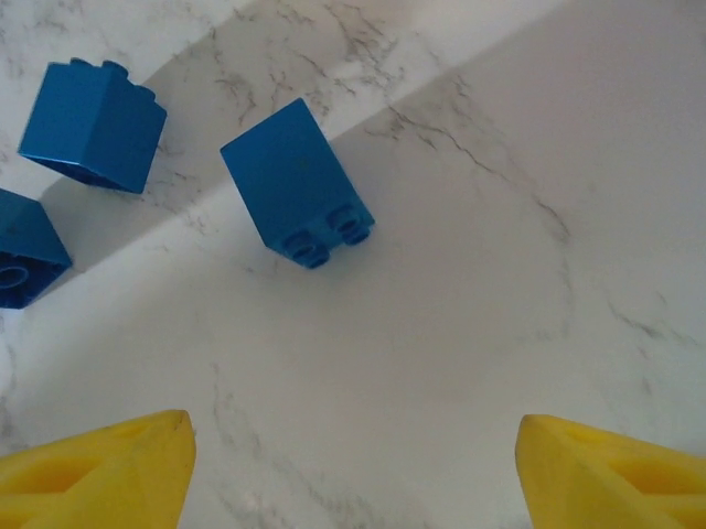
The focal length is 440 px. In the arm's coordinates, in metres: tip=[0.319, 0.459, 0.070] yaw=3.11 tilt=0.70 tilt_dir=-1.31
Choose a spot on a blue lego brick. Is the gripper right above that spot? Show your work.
Blue lego brick: pixel (96, 123)
Spot straight below the gripper: (392, 414)
Gap right in the picture ≈ -0.100 m
Gap up in the picture ≈ 0.100 m
Picture right, in the arm's axes = (cos(yaw), sin(yaw)) = (cos(3.11), sin(3.11)) = (-1.000, 0.032)
Picture up, in the arm's axes = (-sin(yaw), cos(yaw)) = (-0.032, -1.000)
Move = gap right × picture right + gap up × picture up = -0.100 × (-1.000, 0.032) + 0.100 × (-0.032, -1.000) = (0.097, -0.103) m
Target = tip + move = (0.319, 0.459) + (0.097, -0.103) = (0.416, 0.356) m
Distance to move = √(0.097² + (-0.103)²) = 0.141 m
Lined up (within 0.02 m)? 0.141 ≥ 0.02, so no
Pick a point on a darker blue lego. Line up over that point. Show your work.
Darker blue lego: pixel (33, 254)
Spot straight below the gripper: (392, 414)
Gap right in the picture ≈ -0.137 m
Gap up in the picture ≈ 0.058 m
Picture right, in the arm's axes = (cos(yaw), sin(yaw)) = (cos(3.11), sin(3.11)) = (-1.000, 0.032)
Picture up, in the arm's axes = (-sin(yaw), cos(yaw)) = (-0.032, -1.000)
Move = gap right × picture right + gap up × picture up = -0.137 × (-1.000, 0.032) + 0.058 × (-0.032, -1.000) = (0.135, -0.062) m
Target = tip + move = (0.319, 0.459) + (0.135, -0.062) = (0.454, 0.397) m
Distance to move = √(0.135² + (-0.062)²) = 0.149 m
Lined up before moving (within 0.02 m)? 0.149 ≥ 0.02, so no
